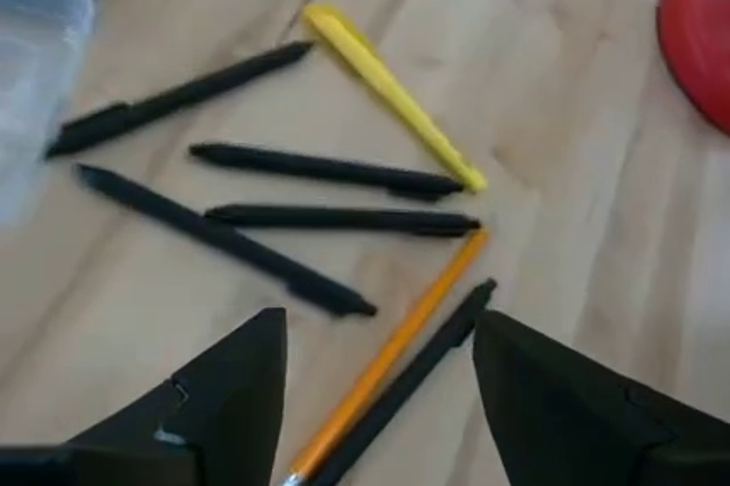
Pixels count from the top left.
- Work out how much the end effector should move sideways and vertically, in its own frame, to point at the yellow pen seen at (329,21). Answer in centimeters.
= left by 1.3, up by 6.5
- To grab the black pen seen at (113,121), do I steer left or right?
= left
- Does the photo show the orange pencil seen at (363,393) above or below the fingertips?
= below
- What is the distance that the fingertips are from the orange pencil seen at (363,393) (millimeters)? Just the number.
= 177
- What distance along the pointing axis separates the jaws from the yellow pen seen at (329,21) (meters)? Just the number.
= 0.266
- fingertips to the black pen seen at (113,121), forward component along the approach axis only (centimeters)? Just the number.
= 17.3
